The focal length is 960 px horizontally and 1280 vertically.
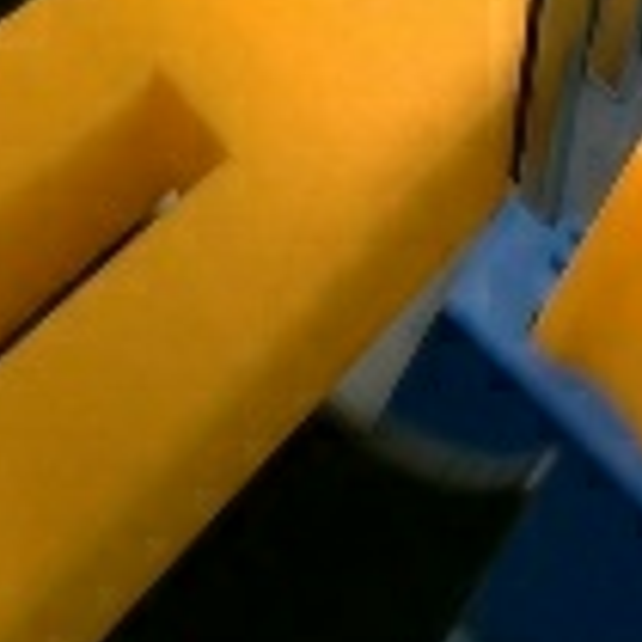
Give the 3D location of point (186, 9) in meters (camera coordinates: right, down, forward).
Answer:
(-0.017, -0.029, 0.119)

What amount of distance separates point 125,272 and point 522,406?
0.500 feet

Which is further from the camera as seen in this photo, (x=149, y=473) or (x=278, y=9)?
(x=278, y=9)

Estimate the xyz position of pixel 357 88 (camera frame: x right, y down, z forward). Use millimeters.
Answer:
(4, -21, 113)

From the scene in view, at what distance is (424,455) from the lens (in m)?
0.13

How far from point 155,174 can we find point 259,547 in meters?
0.04

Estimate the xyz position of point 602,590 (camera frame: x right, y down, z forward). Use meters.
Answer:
(0.070, 0.050, 0.239)

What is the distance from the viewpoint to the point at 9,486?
0.10 meters

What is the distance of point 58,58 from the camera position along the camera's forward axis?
0.380 feet

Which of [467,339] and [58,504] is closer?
[58,504]

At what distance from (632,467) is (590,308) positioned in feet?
0.13

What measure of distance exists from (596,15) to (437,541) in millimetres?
54

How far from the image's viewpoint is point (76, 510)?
0.312ft

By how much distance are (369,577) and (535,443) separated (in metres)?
0.12

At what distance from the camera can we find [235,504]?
136mm

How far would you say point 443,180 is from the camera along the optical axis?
114 mm

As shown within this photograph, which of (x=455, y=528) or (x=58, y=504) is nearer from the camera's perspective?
(x=58, y=504)

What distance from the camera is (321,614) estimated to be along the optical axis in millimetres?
134

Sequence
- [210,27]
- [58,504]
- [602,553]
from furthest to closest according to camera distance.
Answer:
[602,553], [210,27], [58,504]

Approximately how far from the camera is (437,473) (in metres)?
0.12

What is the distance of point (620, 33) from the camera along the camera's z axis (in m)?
0.11

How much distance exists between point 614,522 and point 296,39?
0.15 meters

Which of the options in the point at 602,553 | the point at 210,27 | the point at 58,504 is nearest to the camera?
the point at 58,504
